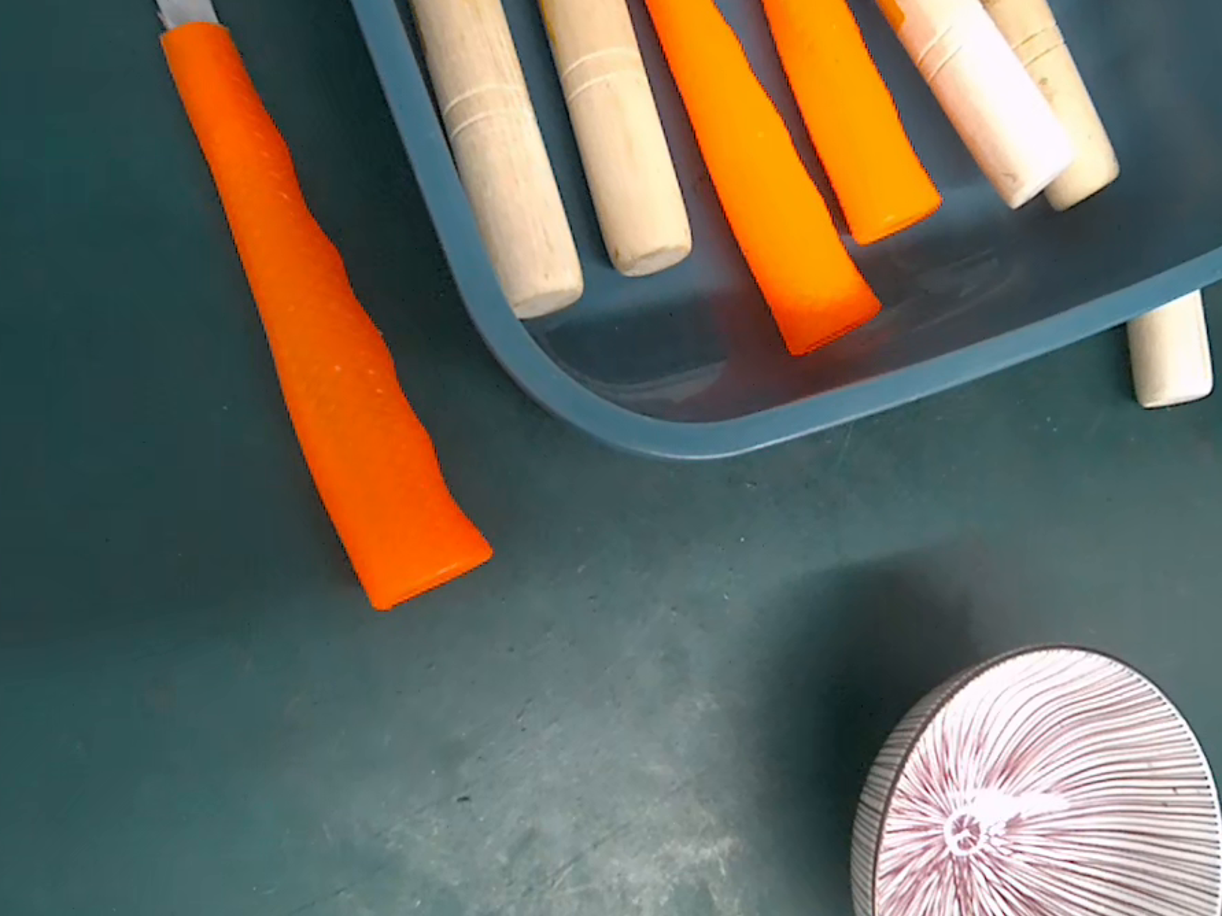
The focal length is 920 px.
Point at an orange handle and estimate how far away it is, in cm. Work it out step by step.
Location: (413, 543)
Edge pixels: (164, 51), (435, 586)
Apparent size = sqrt((435 - 164)**2 + (586 - 51)**2) = 600 px
Real size ~ 14.3 cm
Distance from the camera = focal length * real size / apparent size = 920 * 14.3 / 600 = 21.9 cm
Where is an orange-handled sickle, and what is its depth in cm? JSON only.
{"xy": [844, 98], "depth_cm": 27.1}
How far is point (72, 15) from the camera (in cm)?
22.8
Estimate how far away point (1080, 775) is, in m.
0.280
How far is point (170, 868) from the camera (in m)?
0.229
